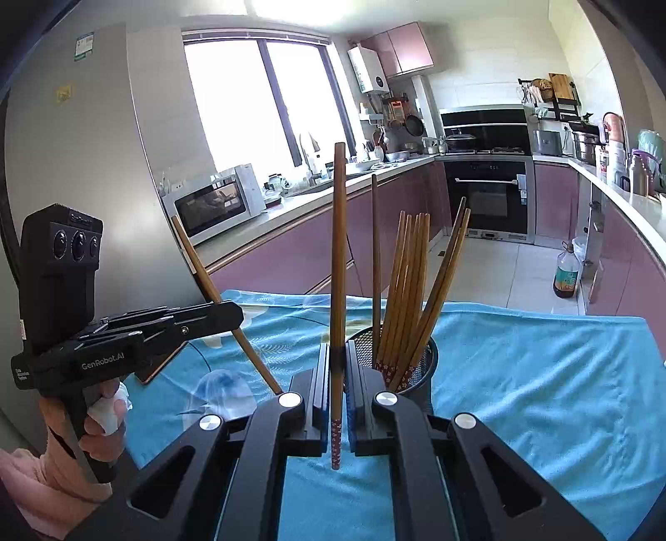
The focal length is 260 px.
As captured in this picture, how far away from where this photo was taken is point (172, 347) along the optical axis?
0.122 metres

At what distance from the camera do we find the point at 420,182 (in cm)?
185.9

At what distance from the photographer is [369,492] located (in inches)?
7.03

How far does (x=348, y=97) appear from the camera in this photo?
191.1cm

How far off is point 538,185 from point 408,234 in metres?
2.117

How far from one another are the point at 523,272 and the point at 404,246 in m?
1.816

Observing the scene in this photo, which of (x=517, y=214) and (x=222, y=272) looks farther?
(x=517, y=214)

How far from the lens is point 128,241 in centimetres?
50.2

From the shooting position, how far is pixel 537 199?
149.8cm

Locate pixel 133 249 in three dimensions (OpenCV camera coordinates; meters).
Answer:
(-0.530, -0.101, 0.518)

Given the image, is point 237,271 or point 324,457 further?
point 237,271

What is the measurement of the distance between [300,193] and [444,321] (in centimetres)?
141.9

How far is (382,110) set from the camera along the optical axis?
212.4 centimetres

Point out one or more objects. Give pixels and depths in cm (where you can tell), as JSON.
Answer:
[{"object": "oil bottle", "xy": [566, 275]}, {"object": "black mesh holder", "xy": [420, 369]}, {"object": "blue flowered tablecloth", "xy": [520, 375], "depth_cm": 22.7}]

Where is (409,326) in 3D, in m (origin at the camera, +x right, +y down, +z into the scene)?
(0.067, 0.034, 0.220)

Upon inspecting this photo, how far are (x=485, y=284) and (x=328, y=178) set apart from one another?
133.9cm

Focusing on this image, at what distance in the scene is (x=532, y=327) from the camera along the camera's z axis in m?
0.274

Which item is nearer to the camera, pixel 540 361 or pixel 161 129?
pixel 540 361
